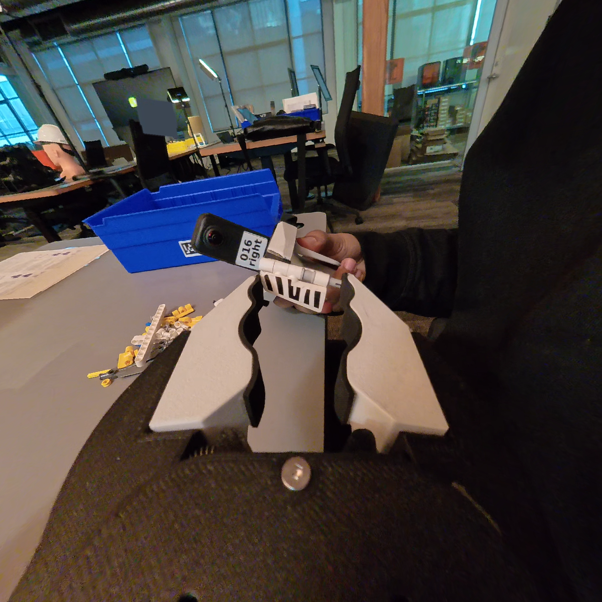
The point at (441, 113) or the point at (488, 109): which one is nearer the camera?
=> The point at (488, 109)
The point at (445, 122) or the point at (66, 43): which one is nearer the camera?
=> The point at (445, 122)
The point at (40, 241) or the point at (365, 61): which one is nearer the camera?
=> The point at (365, 61)
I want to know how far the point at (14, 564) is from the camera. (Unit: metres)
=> About 0.15 m
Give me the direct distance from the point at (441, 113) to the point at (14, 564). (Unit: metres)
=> About 5.74 m
